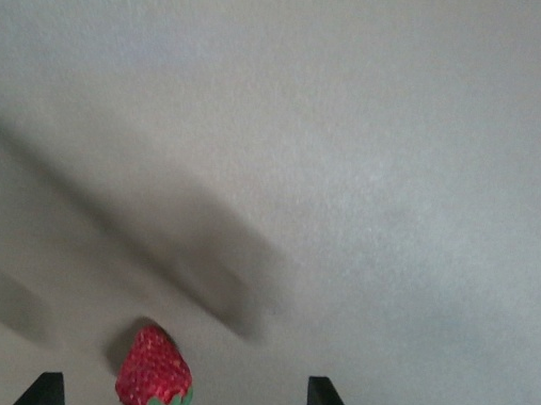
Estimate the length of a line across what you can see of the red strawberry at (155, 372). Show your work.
Actual span: about 2.8 cm
Opposite edges: (118, 395), (181, 357)
Apparent span = sqrt((181 - 118)^2 + (395 - 357)^2) = 74 px
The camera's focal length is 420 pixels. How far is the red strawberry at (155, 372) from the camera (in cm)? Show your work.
Depth = focal length * actual span / apparent span = 420 * 2.8 / 74 = 15.9 cm
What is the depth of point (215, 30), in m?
0.14
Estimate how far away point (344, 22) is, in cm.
13.8
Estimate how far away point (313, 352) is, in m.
0.18
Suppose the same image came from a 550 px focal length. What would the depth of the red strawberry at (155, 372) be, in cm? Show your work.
Depth = focal length * actual span / apparent span = 550 * 2.8 / 74 = 20.8 cm
